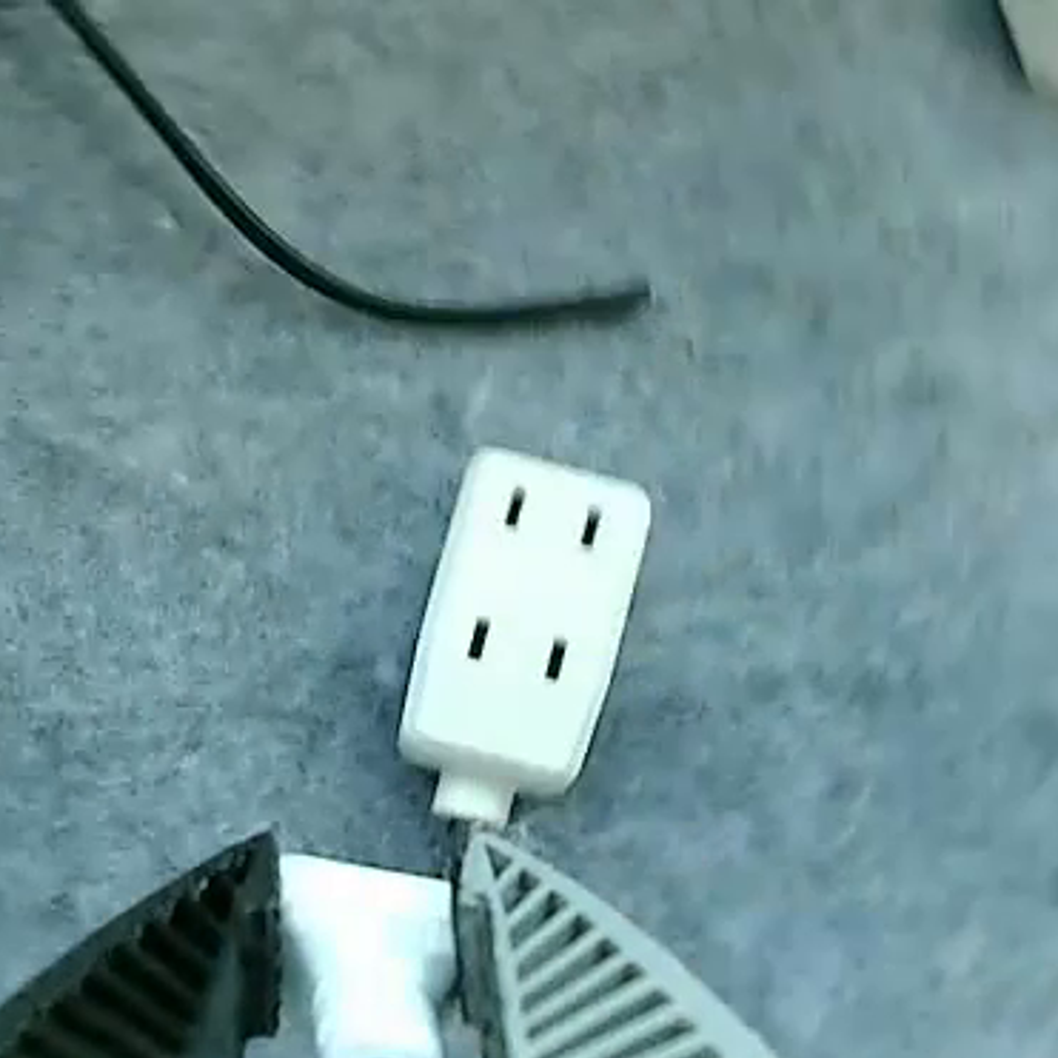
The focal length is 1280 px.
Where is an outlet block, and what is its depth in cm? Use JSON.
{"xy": [529, 625], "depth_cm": 19.6}
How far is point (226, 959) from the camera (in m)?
0.112
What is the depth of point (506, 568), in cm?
19.8
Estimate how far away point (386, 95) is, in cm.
23.9
